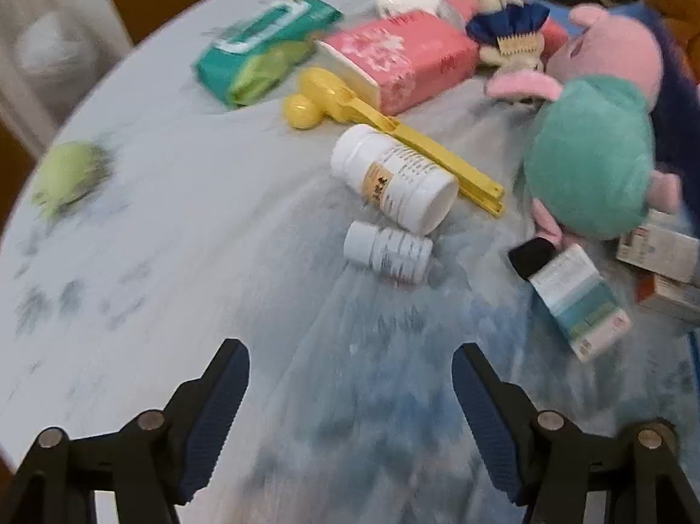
**Question:** If a loop walks image rows from top to bottom, which of the teal pig or the small white pill bottle seen at (x=387, y=249) does it hit first?
a) the teal pig
b) the small white pill bottle
**Answer:** a)

**Question:** To push the teal pig off the farther of the photo's left and right edges, which side of it do I poke, right or left?
a) left
b) right
**Answer:** b)

**Question:** If both were equally far from the lens, would the small white pill bottle seen at (x=387, y=249) block less of the view behind it than the pink tissue pack?
a) no
b) yes
**Answer:** b)

**Question:** Of the two sideways gaps around the teal pig, is the gap to the left border the larger one?
a) yes
b) no
**Answer:** a)

**Question:** Sorting by position in the frame with the highest in the image listed first, which of the teal pig or the pink tissue pack comes first?
a) the teal pig
b) the pink tissue pack
**Answer:** b)

